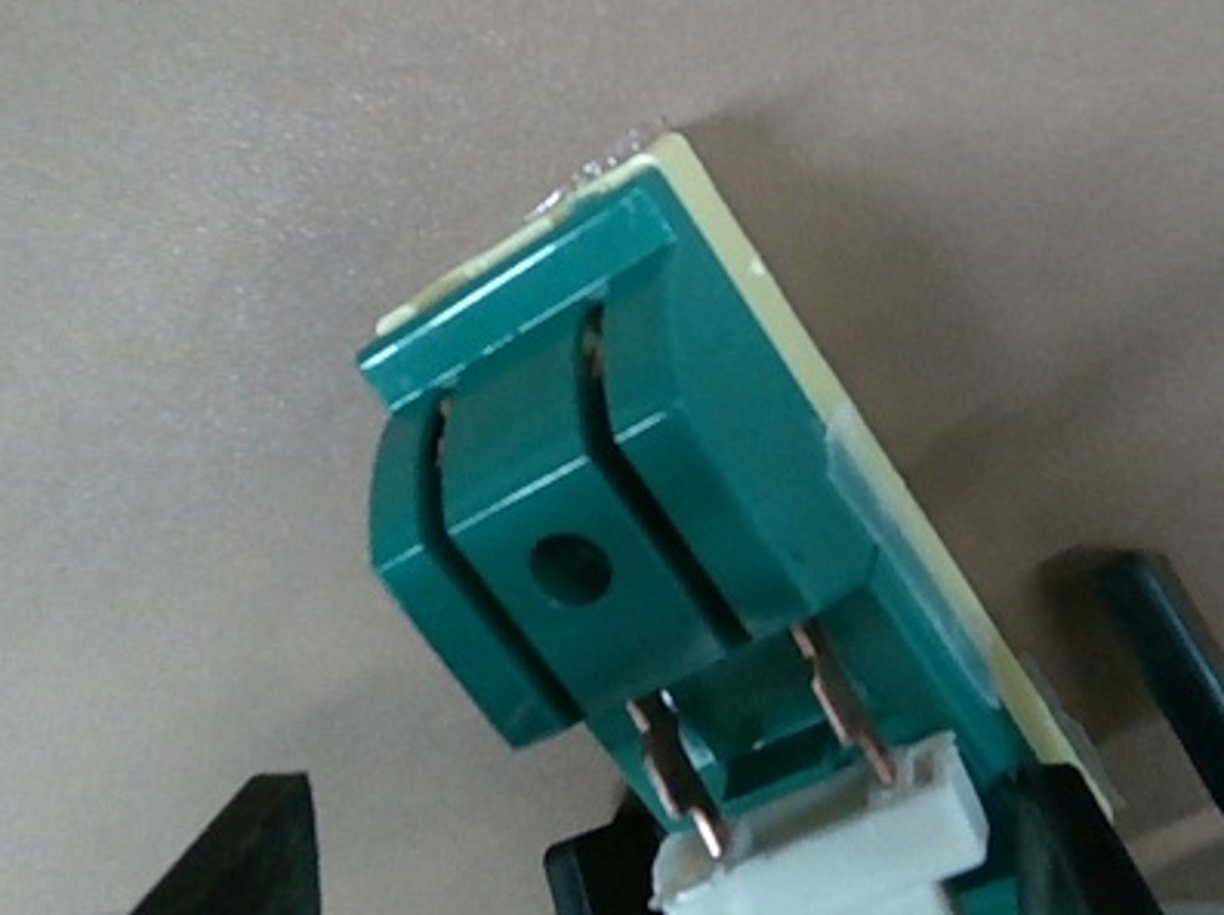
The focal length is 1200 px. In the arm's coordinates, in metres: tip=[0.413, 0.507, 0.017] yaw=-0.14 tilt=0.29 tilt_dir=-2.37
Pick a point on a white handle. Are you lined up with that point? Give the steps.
White handle: at (833, 910)
Where the gripper would land: (669, 789)
Offset right in the image ≈ 0.025 m
Offset up in the image ≈ 0.006 m (measured parallel to the ground, though from here the point appears below the landing spot)
Image right, in the arm's axes = (cos(yaw), sin(yaw)) = (cos(-0.14), sin(-0.14)) = (0.990, -0.140)
Image up, in the arm's axes = (-sin(yaw), cos(yaw)) = (0.140, 0.990)
Move = offset right · image right + offset up · image up = 0.025 · (0.990, -0.140) + 0.006 · (0.140, 0.990) = (0.026, 0.002) m
Target = tip + move = (0.413, 0.507) + (0.026, 0.002) = (0.439, 0.509) m
Length of the move = √(0.026² + 0.002²) = 0.026 m
Lined up (within 0.02 m)? 0.026 ≥ 0.02, so no
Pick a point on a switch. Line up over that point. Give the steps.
Switch: at (652, 506)
Where the gripper would land: (669, 789)
Offset right in the image ≈ 0.007 m
Offset up in the image ≈ 0.059 m
Image right, in the arm's axes = (cos(yaw), sin(yaw)) = (cos(-0.14), sin(-0.14)) = (0.990, -0.140)
Image up, in the arm's axes = (-sin(yaw), cos(yaw)) = (0.140, 0.990)
Move = offset right · image right + offset up · image up = 0.007 · (0.990, -0.140) + 0.059 · (0.140, 0.990) = (0.015, 0.057) m
Target = tip + move = (0.413, 0.507) + (0.015, 0.057) = (0.428, 0.564) m
Length of the move = √(0.015² + 0.057²) = 0.059 m
Lined up to begin with (within 0.02 m)? 0.059 ≥ 0.02, so no
